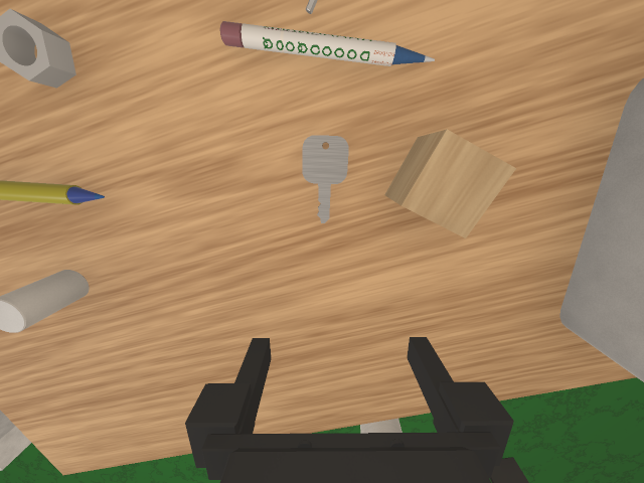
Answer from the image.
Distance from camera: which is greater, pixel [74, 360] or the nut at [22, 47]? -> pixel [74, 360]
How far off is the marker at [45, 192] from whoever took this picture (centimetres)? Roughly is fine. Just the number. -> 14
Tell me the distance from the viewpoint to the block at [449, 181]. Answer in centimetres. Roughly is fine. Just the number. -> 11
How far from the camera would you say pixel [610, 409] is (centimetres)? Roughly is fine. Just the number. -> 127
